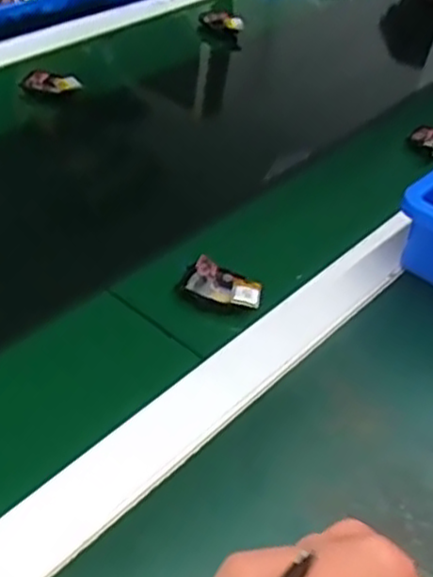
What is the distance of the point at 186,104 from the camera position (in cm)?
245.4

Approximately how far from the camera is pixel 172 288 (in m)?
0.523

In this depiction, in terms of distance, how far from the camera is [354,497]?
411 mm

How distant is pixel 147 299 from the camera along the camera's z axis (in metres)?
0.514

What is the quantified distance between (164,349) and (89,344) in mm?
49

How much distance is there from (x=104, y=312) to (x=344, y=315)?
0.168 meters

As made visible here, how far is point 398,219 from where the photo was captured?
576mm

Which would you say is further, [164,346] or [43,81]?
[43,81]

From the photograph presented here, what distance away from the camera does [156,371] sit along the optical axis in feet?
1.534

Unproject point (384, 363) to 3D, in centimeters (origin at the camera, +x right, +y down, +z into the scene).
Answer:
(11.1, 5.0, 50.1)

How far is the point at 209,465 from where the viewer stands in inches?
16.11

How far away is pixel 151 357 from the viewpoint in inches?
18.79

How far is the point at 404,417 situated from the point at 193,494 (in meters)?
0.154

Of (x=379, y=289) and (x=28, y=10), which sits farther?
(x=28, y=10)

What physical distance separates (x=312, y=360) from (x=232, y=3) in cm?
190.7

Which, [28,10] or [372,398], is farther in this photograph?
[28,10]

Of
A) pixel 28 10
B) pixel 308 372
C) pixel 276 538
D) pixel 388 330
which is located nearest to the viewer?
pixel 276 538

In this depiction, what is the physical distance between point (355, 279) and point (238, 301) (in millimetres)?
101

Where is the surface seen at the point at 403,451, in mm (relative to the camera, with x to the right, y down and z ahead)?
(111, 97, 449)

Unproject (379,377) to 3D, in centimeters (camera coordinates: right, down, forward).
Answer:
(10.6, 5.9, 49.1)

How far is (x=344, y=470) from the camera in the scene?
0.429 metres

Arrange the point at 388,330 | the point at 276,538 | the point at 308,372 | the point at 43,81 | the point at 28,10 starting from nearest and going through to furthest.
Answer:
1. the point at 276,538
2. the point at 308,372
3. the point at 388,330
4. the point at 43,81
5. the point at 28,10

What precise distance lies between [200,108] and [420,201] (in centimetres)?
201.3
